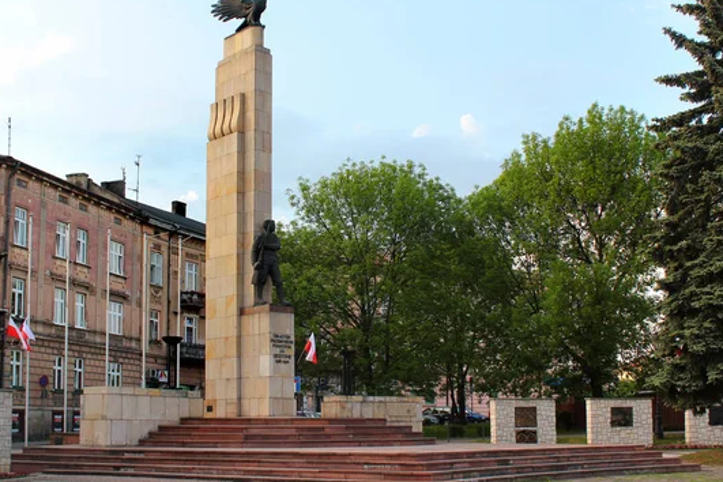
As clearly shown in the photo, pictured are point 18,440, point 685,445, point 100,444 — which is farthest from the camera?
point 18,440

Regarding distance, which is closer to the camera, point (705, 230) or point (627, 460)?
point (627, 460)

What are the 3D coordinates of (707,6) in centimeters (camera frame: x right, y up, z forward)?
(991, 673, 2734)

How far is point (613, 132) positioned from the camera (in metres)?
42.5

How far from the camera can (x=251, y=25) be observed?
28.9 m

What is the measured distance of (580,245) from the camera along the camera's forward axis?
43147 millimetres

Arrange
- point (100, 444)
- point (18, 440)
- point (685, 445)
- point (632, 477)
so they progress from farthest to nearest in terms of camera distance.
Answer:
point (18, 440) > point (685, 445) > point (100, 444) > point (632, 477)

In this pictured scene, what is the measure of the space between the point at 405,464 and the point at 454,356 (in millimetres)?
28013

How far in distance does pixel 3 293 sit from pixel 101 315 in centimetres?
802

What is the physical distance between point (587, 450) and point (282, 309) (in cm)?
914

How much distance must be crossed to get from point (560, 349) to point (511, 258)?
19.9 feet

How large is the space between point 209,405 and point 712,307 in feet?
46.8

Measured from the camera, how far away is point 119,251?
2022 inches

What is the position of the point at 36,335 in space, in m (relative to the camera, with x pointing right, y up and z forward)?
(-14.78, -4.30, 43.31)

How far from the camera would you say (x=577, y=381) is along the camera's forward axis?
141ft

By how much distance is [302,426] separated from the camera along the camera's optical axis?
23909 millimetres

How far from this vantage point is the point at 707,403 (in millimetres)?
26384

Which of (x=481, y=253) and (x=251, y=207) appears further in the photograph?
(x=481, y=253)

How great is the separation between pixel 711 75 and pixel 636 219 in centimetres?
1524

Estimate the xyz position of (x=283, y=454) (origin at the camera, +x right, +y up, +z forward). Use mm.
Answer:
(-1588, -4358, 19546)

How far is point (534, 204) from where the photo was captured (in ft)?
145

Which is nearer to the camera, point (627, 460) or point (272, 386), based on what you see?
point (627, 460)

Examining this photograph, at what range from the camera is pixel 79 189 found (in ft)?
156
